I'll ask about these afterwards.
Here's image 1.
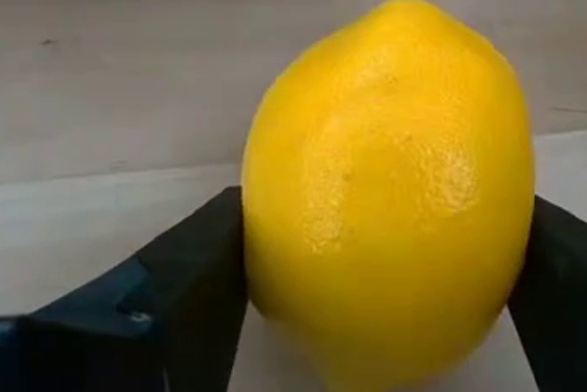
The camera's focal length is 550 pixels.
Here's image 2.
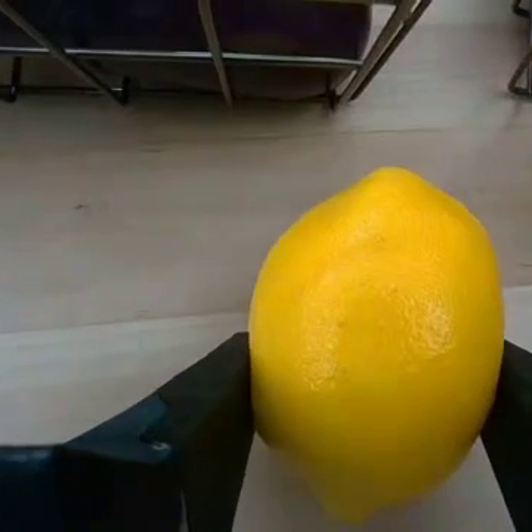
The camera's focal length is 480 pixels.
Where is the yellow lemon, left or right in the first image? right
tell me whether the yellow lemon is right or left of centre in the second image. right
